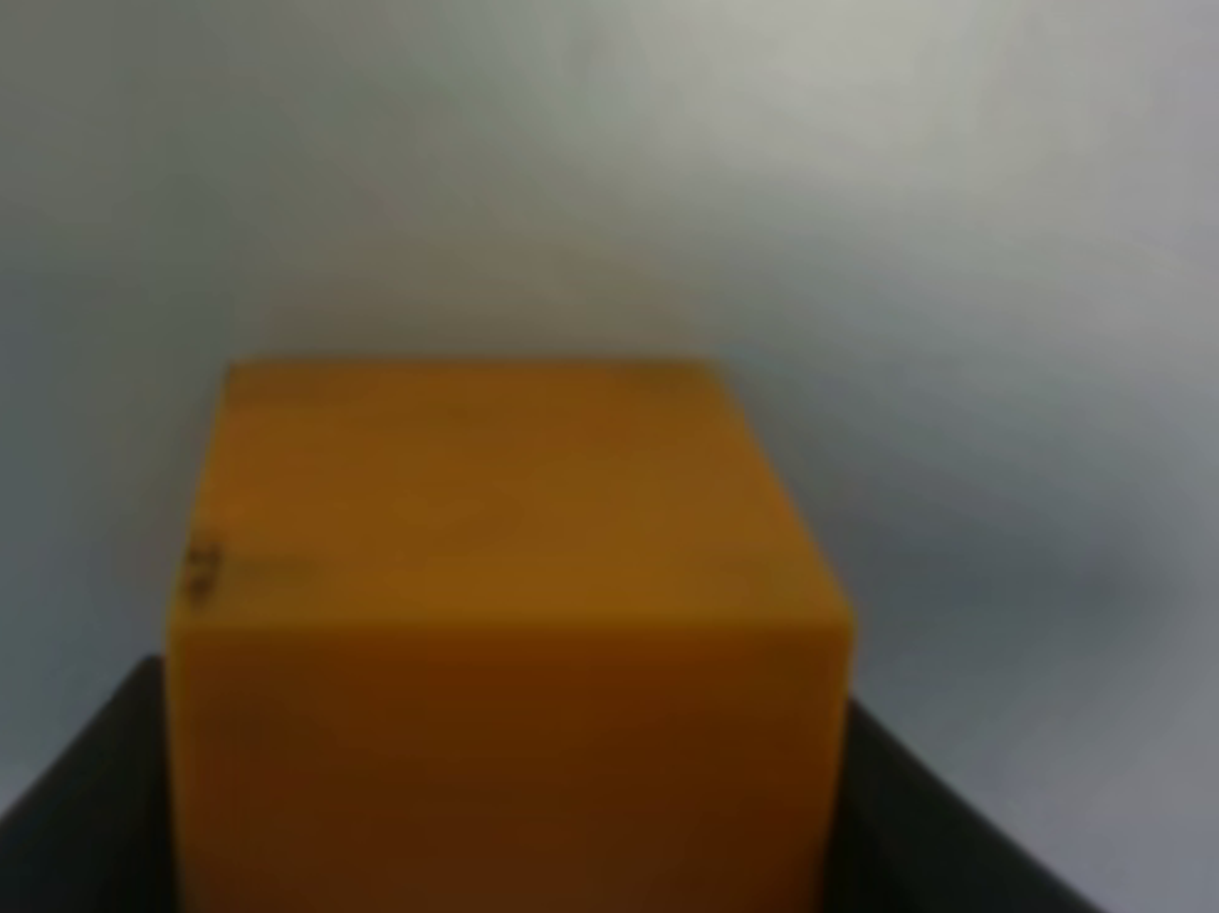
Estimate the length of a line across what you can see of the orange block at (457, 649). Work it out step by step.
Real span ~ 4.3 cm
Edge pixels: (166, 649), (849, 649)
Apparent span = 849 - 166 = 683 px
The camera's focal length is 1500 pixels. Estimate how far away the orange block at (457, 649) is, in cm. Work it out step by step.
Depth = focal length * real span / apparent span = 1500 * 4.3 / 683 = 9.4 cm
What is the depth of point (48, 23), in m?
0.124
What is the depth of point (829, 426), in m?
0.134
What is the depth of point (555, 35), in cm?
12.2
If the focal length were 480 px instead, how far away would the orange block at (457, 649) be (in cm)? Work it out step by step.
Depth = focal length * real span / apparent span = 480 * 4.3 / 683 = 3.0 cm
